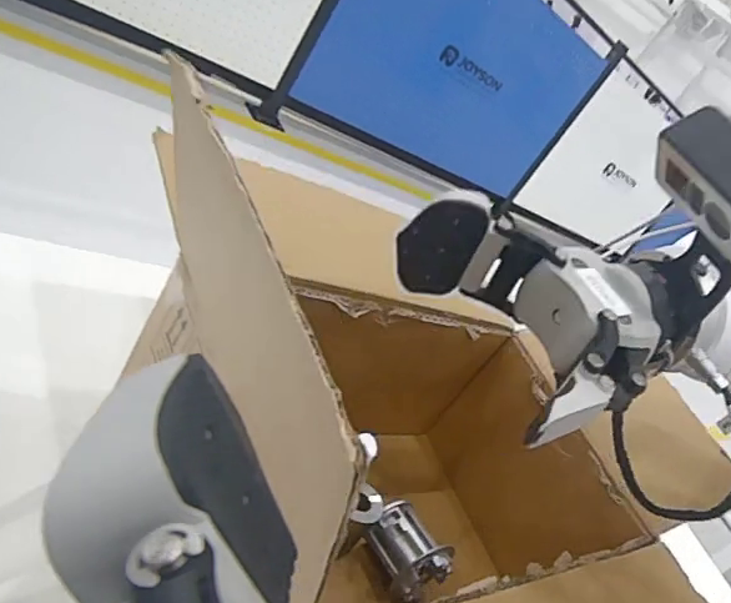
[request] Can you tell how far the spot at pixel (379, 116) is from the camera?
[reply] Approximately 9.4 ft
[request] Can you tell how far the spot at pixel (623, 221) is from the camera?
[reply] Approximately 12.9 ft
[request] Can you tell how far the spot at pixel (210, 74) is from the camera?
[reply] Approximately 8.3 ft
[request] Can you tell how far the spot at pixel (15, 8) is from the camera?
[reply] Approximately 7.3 ft
[request] Can you tell how far the spot at pixel (503, 119) is from the camera?
[reply] Approximately 10.0 ft
[request] Can you tell how far the spot at pixel (127, 144) is from the camera?
[reply] Approximately 6.6 ft
[request] How far off is the spot at pixel (20, 182) from whoever took this picture?
[reply] Approximately 5.4 ft
[request] Find the distance between the spot at pixel (15, 8) and the spot at pixel (20, 182).
[reply] Approximately 3.0 ft
